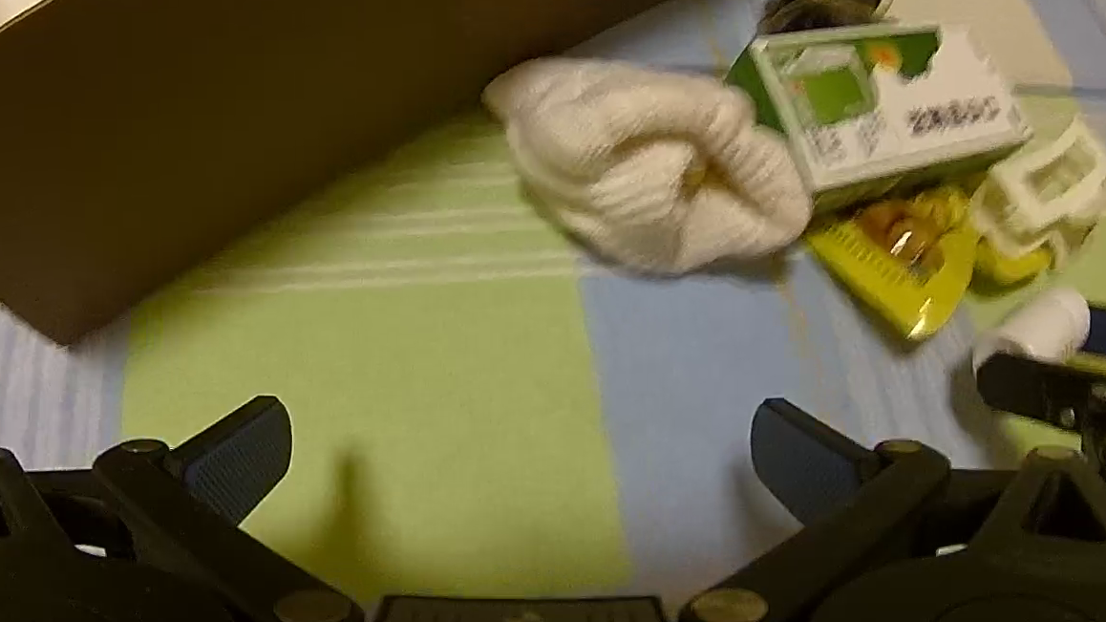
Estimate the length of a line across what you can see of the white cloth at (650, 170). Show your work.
Real size ≈ 9.2 cm
Endpoints: (511, 149), (806, 194)
Size in the image = √((806 - 511)² + (194 - 149)²) = 298 px
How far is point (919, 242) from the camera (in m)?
0.217
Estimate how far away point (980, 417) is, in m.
0.209
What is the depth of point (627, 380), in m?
0.212
